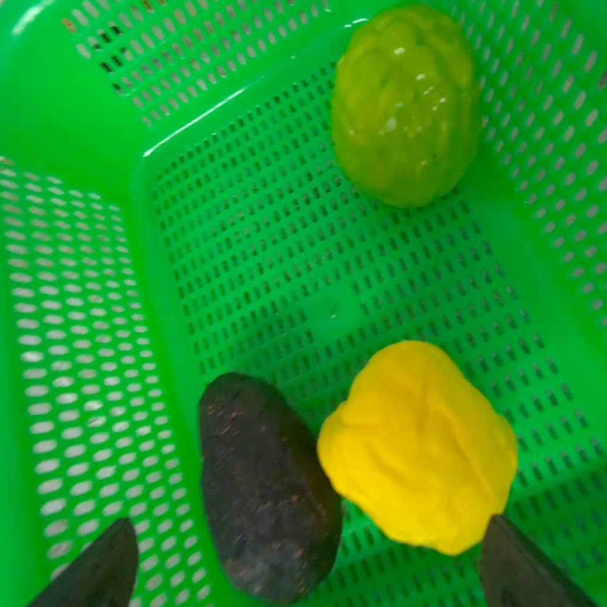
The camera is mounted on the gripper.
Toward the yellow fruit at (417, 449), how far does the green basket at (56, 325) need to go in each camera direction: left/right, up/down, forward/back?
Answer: right 15.2cm, then down 3.6cm, then back 5.5cm
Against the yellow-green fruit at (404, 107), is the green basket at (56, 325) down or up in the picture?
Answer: down
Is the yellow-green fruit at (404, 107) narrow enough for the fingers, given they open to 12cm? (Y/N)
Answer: Y
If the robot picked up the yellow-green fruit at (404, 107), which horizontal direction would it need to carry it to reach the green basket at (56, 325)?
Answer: left
